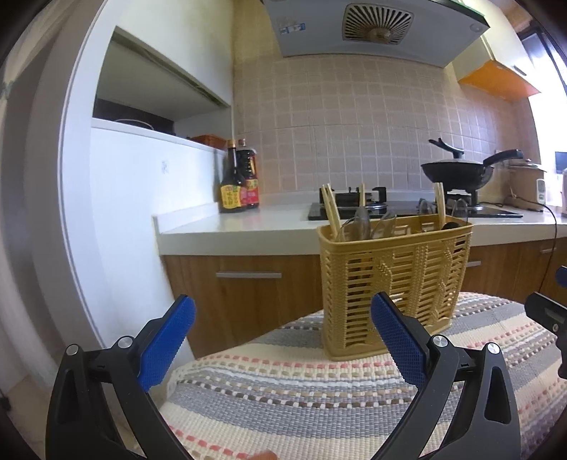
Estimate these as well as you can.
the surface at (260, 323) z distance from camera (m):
0.473
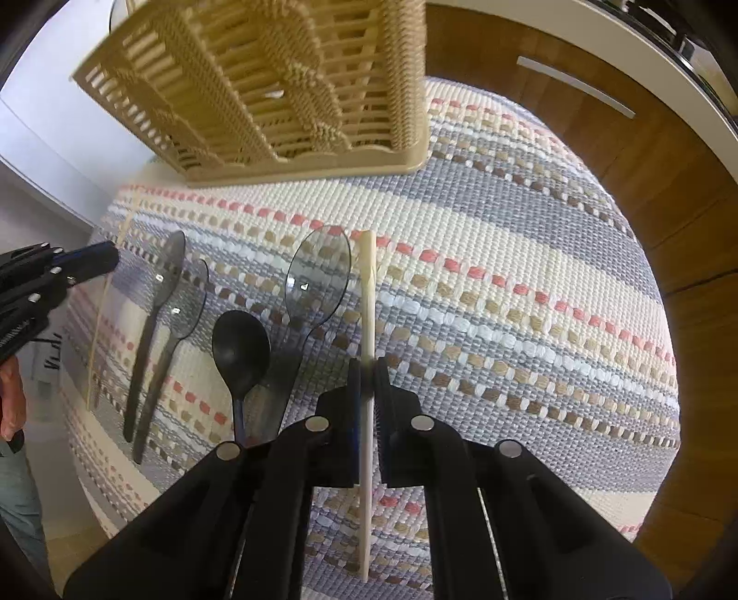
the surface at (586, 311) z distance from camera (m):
0.130
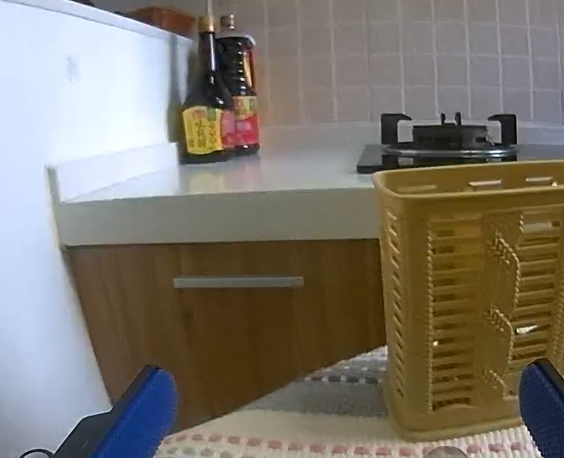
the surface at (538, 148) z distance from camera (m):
0.711
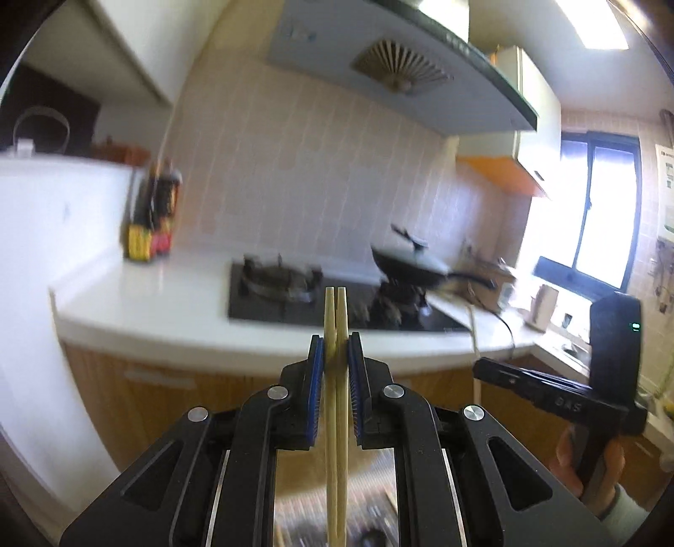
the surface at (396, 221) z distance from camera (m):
1.094
